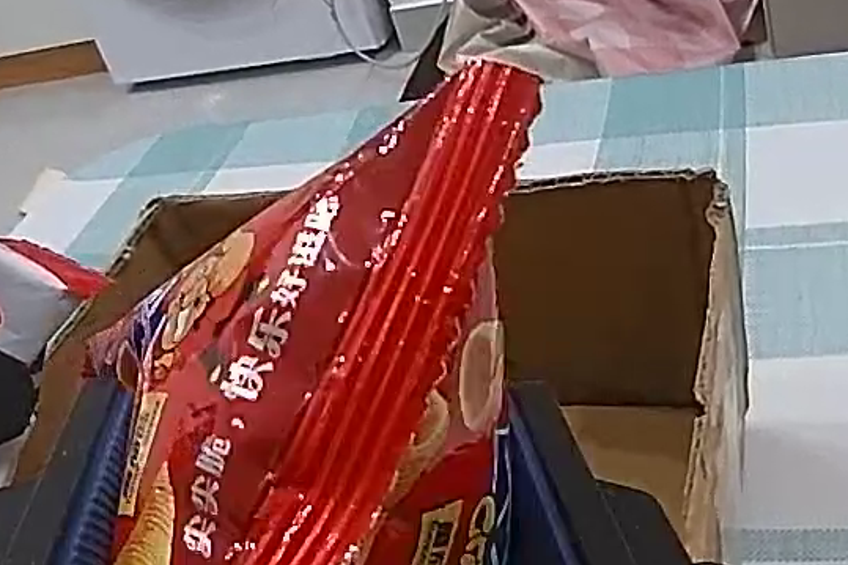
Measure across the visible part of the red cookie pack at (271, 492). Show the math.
Real size ≈ 4.2 cm
Edge pixels: (123, 484), (503, 506)
Size in pixels = √((503 - 123)² + (506 - 484)²) = 381 px
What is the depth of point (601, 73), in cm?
139.8
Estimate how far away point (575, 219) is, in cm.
31.5
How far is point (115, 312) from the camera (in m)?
0.34
